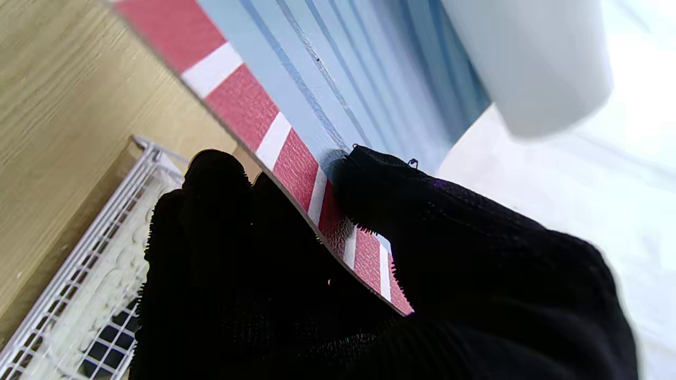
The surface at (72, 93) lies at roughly 18.2 cm from the camera.
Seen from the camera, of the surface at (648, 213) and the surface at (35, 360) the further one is the surface at (648, 213).
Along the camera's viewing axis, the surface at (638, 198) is 57.8 cm out.
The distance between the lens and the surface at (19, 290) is 21.0 cm.
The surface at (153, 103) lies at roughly 25.9 cm from the camera.
